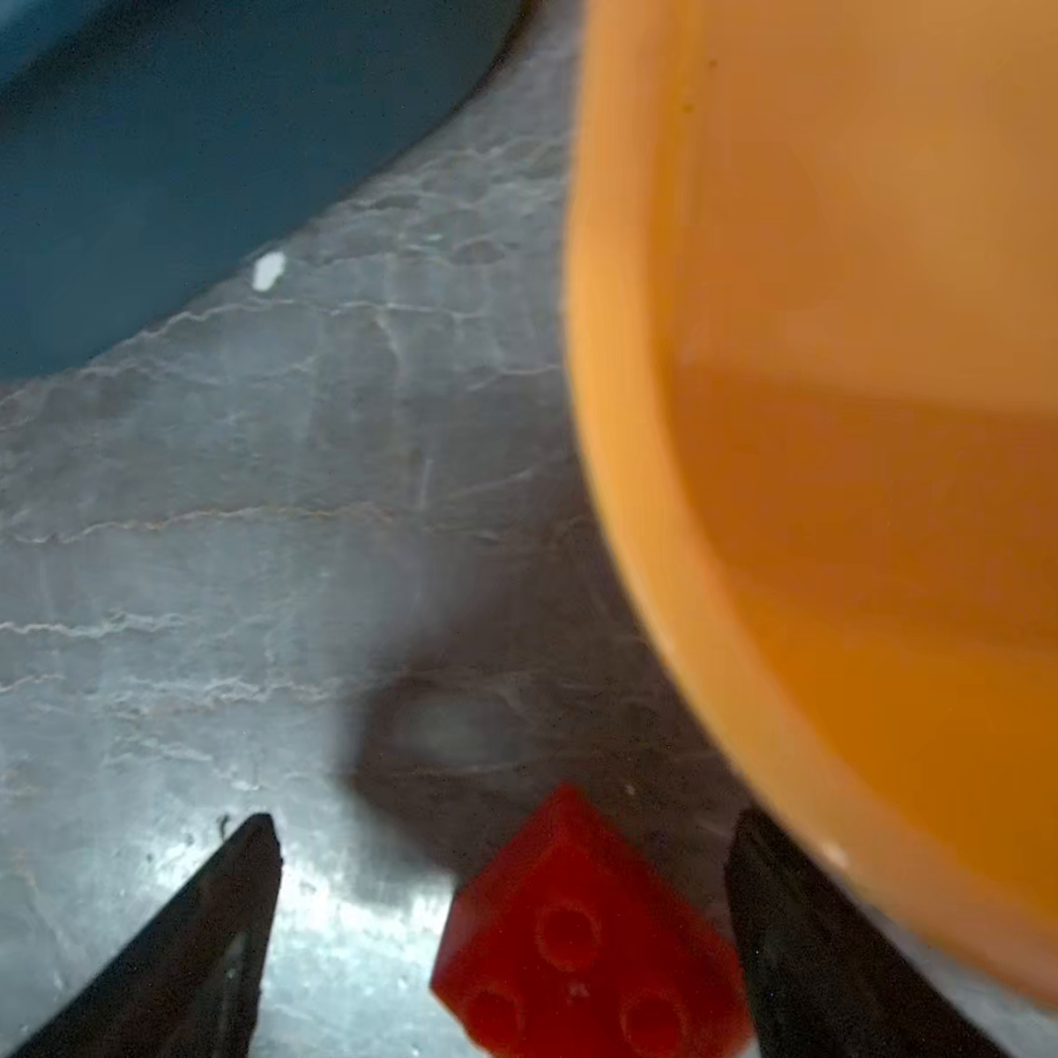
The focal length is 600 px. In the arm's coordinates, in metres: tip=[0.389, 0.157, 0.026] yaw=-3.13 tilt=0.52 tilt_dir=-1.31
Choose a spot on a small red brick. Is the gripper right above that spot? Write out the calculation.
Small red brick: at (574, 944)
Spot straight below the gripper: (495, 825)
Error right in the picture ≈ 0.014 m
Error up in the picture ≈ -0.006 m
Picture right, in the arm's axes = (cos(yaw), sin(yaw)) = (cos(-3.13), sin(-3.13)) = (-1.000, -0.012)
Picture up, in the arm's axes = (-sin(yaw), cos(yaw)) = (0.012, -1.000)
Move = error right × picture right + error up × picture up = 0.014 × (-1.000, -0.012) + (-0.006) × (0.012, -1.000) = (-0.014, 0.006) m
Goal = tip + move = (0.389, 0.157) + (-0.014, 0.006) = (0.375, 0.163) m
Distance to move = √((-0.014)² + 0.006²) = 0.015 m
Lined up (within 0.02 m)? 0.015 < 0.02, so yes
